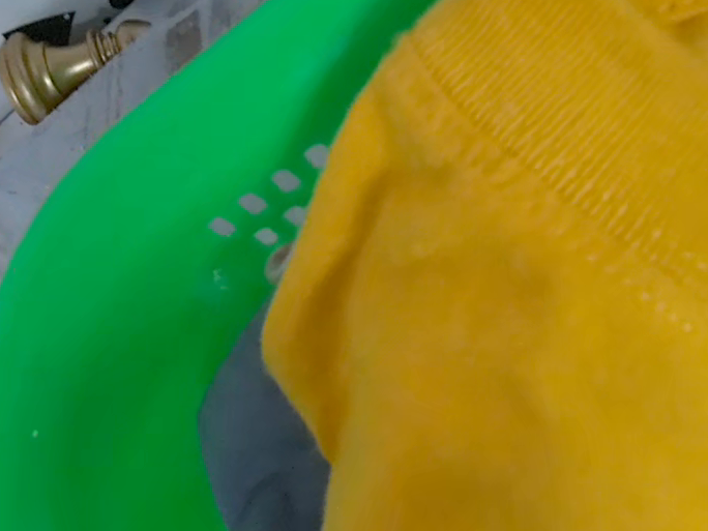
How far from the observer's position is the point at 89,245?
11.9 cm

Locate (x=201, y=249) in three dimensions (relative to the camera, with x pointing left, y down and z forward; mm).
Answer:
(29, -2, 127)

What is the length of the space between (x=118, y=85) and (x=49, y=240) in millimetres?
135

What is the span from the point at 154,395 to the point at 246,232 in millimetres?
37

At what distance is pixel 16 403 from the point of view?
0.119 meters

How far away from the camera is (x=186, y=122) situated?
117 mm

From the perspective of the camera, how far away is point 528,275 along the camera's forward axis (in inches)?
3.72

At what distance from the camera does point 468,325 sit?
0.097 m

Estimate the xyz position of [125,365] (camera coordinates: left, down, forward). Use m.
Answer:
(0.044, 0.019, 0.130)

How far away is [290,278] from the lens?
0.107 metres

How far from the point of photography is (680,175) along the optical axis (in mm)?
92

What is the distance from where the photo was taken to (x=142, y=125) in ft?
0.382

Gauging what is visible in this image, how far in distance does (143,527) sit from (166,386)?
0.091 ft

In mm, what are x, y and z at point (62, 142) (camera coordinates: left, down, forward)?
(102, -39, 240)

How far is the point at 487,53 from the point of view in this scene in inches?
3.80
